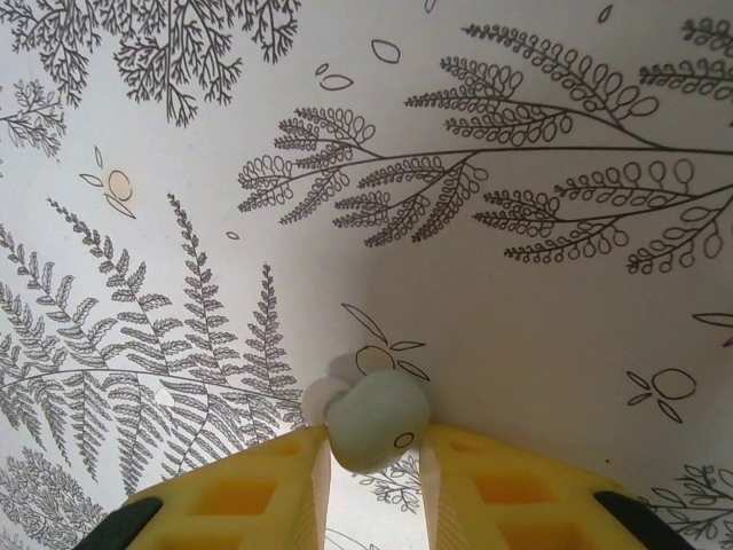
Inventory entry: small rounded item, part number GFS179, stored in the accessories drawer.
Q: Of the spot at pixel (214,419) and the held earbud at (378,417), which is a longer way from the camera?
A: spot at pixel (214,419)
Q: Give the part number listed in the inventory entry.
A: The part number listed is GFS179.
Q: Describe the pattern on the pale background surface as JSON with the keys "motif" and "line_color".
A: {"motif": "ferns, leafy branches and small berries or leaves", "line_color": "black"}
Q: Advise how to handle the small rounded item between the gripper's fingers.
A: Hold it with a light, steady grip so that it doesn't slip out or get squashed.
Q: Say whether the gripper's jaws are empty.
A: No, the gripper's jaws are holding a small object.
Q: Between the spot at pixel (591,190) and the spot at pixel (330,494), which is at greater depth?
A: spot at pixel (330,494)
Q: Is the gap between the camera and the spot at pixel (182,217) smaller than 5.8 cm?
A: no
